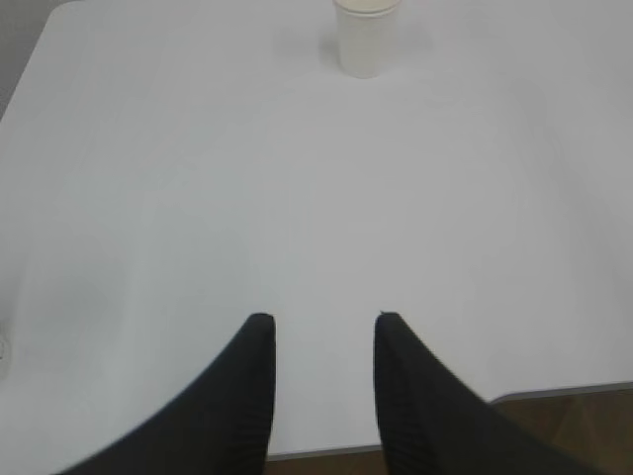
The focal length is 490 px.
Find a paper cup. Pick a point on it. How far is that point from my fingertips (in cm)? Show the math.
Where the fingertips would meet: at (325, 349), depth ~ 12.0 cm
Paper cup: at (366, 38), depth ~ 51.0 cm
Ahead = object depth - fingertip depth = 51.0 - 12.0 = 39.0 cm
Right of the fingertips ~ 5.0 cm
Down from the fingertips ~ -22.3 cm
Straight-line distance = sqrt(ahead**2 + right**2 + down**2) = sqrt(39.0**2 + 5.0**2 + (-22.3)**2) = 45.2 cm
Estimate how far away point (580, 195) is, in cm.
45.1
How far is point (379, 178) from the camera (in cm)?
46.8
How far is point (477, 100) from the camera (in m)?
0.533
